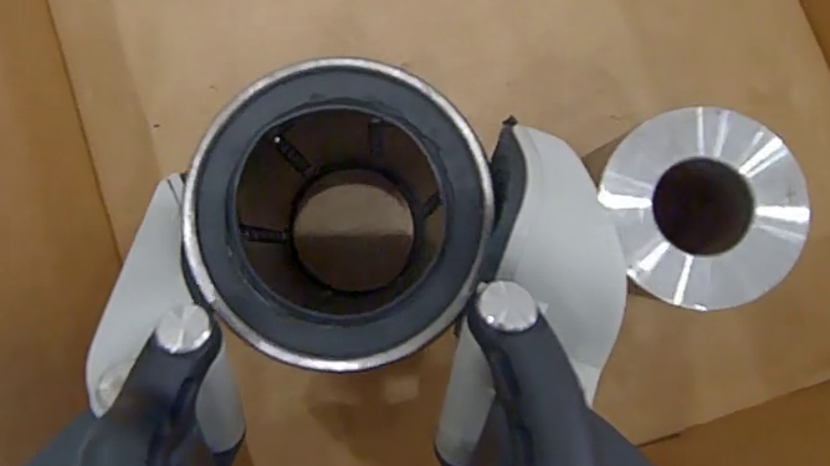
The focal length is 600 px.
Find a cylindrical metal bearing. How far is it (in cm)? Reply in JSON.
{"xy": [341, 189], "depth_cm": 15.9}
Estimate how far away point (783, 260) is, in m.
0.104
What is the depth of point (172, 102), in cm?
17.2
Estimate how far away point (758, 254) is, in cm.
10.4
